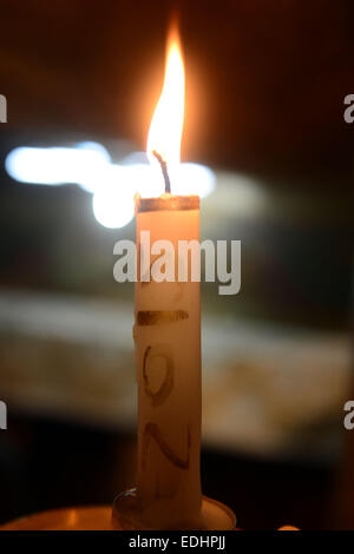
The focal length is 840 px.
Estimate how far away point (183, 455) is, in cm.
27.2
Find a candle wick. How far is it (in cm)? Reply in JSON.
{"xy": [164, 171], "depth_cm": 27.9}
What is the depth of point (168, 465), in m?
0.271
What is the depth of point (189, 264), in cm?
26.9
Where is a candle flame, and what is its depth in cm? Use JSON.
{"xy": [169, 109], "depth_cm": 30.2}
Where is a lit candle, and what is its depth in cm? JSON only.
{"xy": [166, 341], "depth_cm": 27.1}
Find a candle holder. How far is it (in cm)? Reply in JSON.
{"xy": [138, 522], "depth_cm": 26.9}
